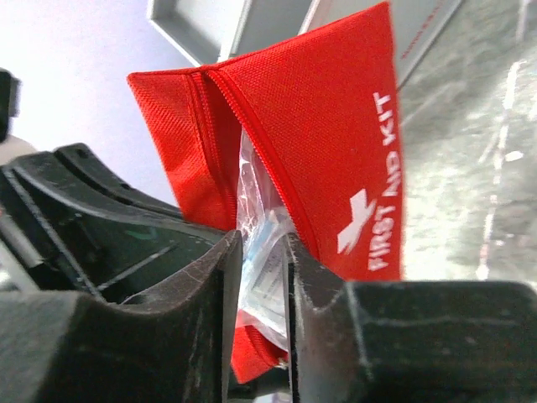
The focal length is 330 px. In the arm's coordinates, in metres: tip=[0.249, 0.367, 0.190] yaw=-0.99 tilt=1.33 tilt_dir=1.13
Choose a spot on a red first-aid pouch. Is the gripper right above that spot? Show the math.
Red first-aid pouch: pixel (312, 98)
Spot straight below the gripper: (361, 236)
Error right in the image ~ 0.023 m (measured parallel to the ground, though from here the point appears left of the landing spot)
Error up in the image ~ 0.058 m
Image right, in the arm's axes = (cos(yaw), sin(yaw)) = (cos(-0.99), sin(-0.99)) = (0.549, -0.836)
Image up, in the arm's axes = (-sin(yaw), cos(yaw)) = (0.836, 0.549)
Move = error right * image right + error up * image up = 0.023 * (0.549, -0.836) + 0.058 * (0.836, 0.549) = (0.061, 0.013) m
New position = tip + move = (0.249, 0.367) + (0.061, 0.013) = (0.310, 0.380) m
Length of the move = sqrt(0.061**2 + 0.013**2) = 0.062 m
Lined up (within 0.02 m)? 0.062 >= 0.02, so no
